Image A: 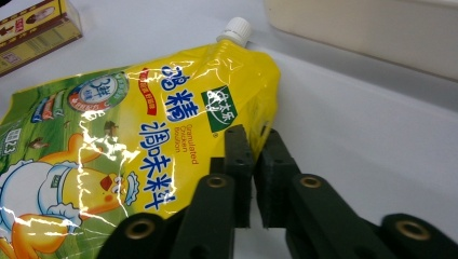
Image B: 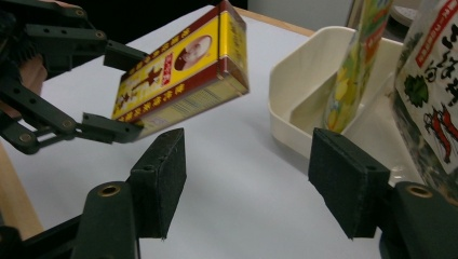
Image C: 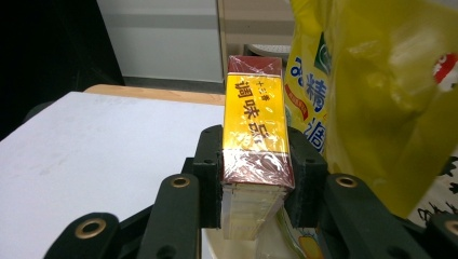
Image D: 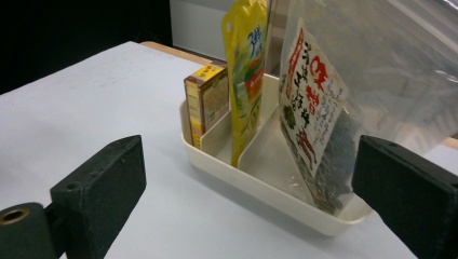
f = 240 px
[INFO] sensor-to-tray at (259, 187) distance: 10.2 in
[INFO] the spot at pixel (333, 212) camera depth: 9.3 in
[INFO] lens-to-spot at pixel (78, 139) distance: 13.9 in
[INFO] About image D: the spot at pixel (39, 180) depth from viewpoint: 11.7 in
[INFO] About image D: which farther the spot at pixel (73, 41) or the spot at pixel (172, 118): the spot at pixel (73, 41)
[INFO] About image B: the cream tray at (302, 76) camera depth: 11.8 in
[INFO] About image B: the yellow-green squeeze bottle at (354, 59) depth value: 8.0 in
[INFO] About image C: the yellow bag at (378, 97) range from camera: 3.9 in
